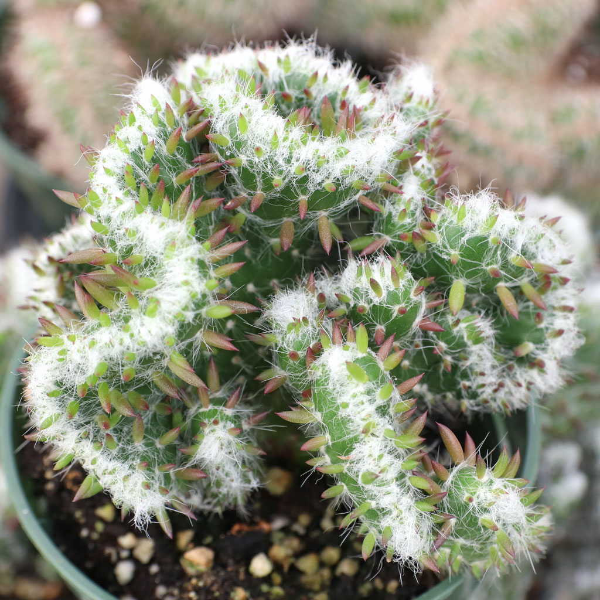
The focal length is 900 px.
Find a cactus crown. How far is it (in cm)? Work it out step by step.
Position in the image: (320, 331)
Opposite edges: (59, 193), (546, 520)
Apparent size = sqrt((546 - 59)^2 + (520 - 193)^2) = 587 px
True size: about 8.8 cm
Distance from the camera = focal length * true size / apparent size = 900 * 8.8 / 587 = 13.5 cm
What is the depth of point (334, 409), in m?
0.124
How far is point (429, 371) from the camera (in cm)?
14.7
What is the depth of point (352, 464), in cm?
12.4
